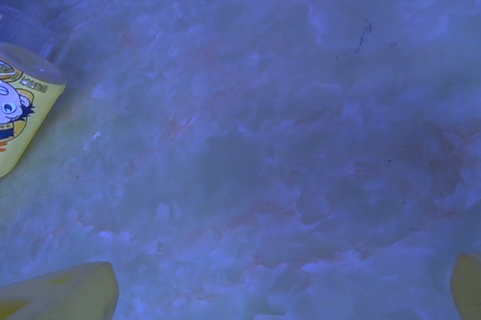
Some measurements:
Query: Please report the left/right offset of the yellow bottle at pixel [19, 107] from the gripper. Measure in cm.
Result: 23.8 cm to the left
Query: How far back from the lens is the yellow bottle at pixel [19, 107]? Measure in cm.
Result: ~30.5 cm
